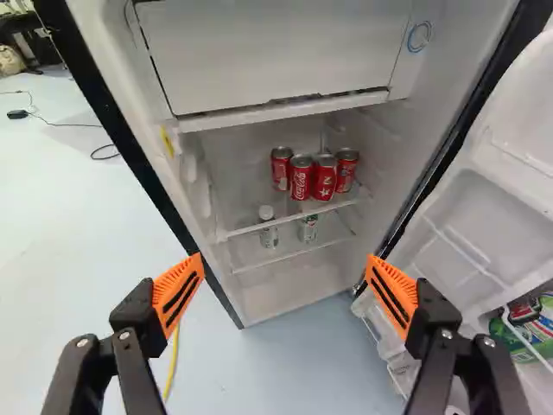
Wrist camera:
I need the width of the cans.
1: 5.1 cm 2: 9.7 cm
1
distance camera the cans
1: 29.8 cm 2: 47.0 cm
2
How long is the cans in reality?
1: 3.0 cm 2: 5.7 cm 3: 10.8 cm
3
